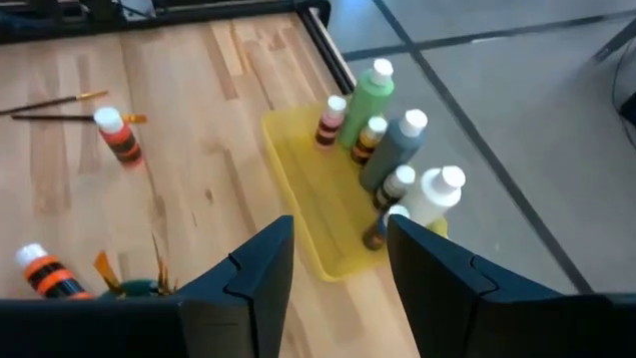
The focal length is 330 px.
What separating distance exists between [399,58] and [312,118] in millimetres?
1656

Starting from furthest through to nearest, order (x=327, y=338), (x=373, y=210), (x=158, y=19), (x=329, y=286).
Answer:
1. (x=158, y=19)
2. (x=373, y=210)
3. (x=329, y=286)
4. (x=327, y=338)

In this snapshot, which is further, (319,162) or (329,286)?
(319,162)

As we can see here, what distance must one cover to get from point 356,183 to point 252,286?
18.24 inches

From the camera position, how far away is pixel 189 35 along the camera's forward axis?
2.001ft

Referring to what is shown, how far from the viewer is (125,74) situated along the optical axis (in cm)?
54.2

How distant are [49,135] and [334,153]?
1.390 ft

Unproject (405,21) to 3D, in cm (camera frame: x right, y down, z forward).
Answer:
(58.3, -105.3, 216.5)

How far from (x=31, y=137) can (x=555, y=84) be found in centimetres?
264.0

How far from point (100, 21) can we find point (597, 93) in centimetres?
276.2

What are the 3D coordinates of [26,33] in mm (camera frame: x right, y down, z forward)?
(-480, -239, 528)

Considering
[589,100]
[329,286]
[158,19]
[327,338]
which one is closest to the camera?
[327,338]

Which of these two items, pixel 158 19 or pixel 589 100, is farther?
pixel 589 100

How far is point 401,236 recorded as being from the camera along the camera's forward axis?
0.091 meters

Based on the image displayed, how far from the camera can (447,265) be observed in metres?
0.069

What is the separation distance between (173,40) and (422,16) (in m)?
2.087

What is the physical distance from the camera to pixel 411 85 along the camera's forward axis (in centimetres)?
187.8

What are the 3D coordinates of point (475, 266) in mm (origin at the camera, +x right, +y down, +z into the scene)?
(33, 18, 68)

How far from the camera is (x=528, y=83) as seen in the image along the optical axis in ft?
6.815

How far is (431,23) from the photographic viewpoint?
7.224 feet

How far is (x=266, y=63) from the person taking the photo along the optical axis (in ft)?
2.000

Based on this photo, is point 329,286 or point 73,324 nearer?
point 73,324

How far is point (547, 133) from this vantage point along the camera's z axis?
6.202ft
